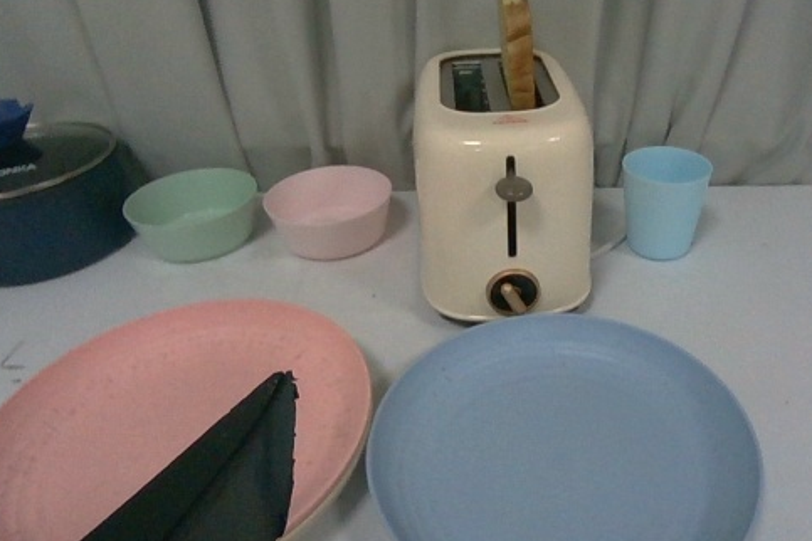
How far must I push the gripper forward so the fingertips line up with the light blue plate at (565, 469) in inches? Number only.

7.7

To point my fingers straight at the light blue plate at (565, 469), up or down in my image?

down

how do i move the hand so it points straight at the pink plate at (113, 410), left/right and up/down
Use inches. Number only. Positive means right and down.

[-10.1, +10.2]

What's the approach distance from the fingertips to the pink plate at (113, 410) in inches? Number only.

9.6

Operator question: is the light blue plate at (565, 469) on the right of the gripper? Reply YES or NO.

YES

